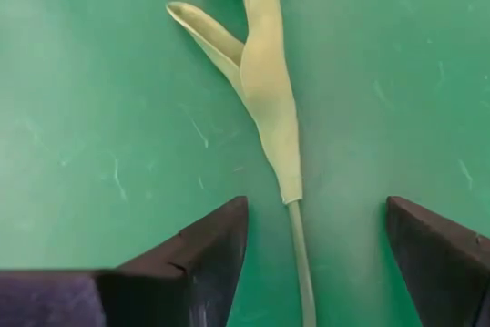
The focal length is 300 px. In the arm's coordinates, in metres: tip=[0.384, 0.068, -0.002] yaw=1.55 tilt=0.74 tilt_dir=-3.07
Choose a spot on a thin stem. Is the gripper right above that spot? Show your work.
Thin stem: pixel (300, 250)
Where the gripper would land: (317, 213)
Gap right in the picture: about -0.007 m
Gap up in the picture: about -0.013 m
Picture right, in the arm's axes = (cos(yaw), sin(yaw)) = (cos(1.55), sin(1.55)) = (0.021, 1.000)
Picture up, in the arm's axes = (-sin(yaw), cos(yaw)) = (-1.000, 0.021)
Move = gap right * picture right + gap up * picture up = -0.007 * (0.021, 1.000) + (-0.013) * (-1.000, 0.021) = (0.013, -0.007) m
New position = tip + move = (0.384, 0.068) + (0.013, -0.007) = (0.397, 0.061) m
Length of the move = sqrt(0.013^2 + (-0.007)^2) = 0.015 m
Lined up (within 0.02 m)? 0.015 < 0.02, so yes
